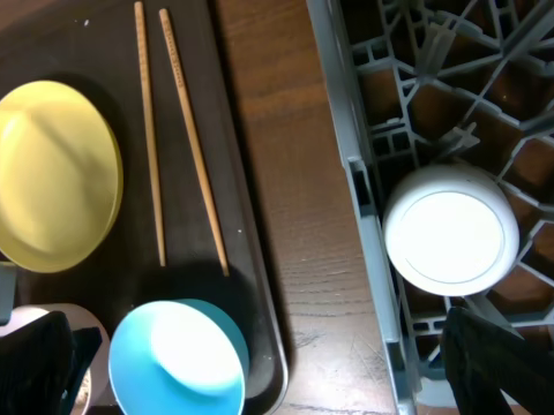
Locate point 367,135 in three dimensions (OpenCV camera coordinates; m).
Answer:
(0.060, -0.048, 0.254)

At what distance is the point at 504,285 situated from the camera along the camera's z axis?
26.6cm

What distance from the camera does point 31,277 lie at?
0.375m

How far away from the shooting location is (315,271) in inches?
11.84

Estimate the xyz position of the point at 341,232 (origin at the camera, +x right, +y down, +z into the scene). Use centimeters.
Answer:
(4.9, 1.9, 29.4)

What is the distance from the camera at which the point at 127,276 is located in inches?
13.54

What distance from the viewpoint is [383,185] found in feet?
0.887

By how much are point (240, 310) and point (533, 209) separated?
0.225 m

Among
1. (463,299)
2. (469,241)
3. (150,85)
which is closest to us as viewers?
(469,241)

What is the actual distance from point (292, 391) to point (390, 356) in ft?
0.474

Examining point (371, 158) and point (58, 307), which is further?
point (58, 307)

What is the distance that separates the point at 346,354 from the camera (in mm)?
297

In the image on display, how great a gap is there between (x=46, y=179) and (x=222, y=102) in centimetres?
20.2

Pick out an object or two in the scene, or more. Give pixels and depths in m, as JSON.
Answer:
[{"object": "white bowl", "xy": [451, 231], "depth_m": 0.178}]

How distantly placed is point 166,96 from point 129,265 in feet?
0.524

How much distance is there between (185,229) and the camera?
0.326 meters

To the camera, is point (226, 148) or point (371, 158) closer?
point (371, 158)

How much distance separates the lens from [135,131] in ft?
1.093
